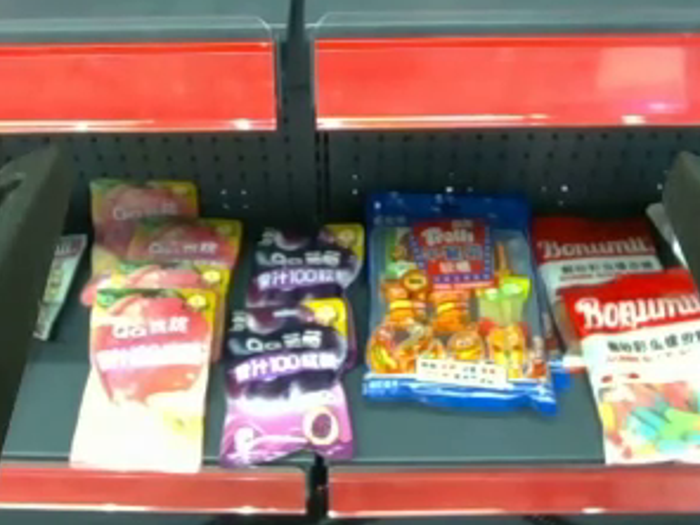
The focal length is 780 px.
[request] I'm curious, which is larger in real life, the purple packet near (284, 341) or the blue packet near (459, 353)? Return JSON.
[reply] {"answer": "blue packet"}
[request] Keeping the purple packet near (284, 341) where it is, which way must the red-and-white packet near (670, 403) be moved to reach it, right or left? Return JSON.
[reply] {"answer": "left"}
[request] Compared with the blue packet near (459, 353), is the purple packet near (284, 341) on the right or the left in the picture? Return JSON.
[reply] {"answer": "left"}
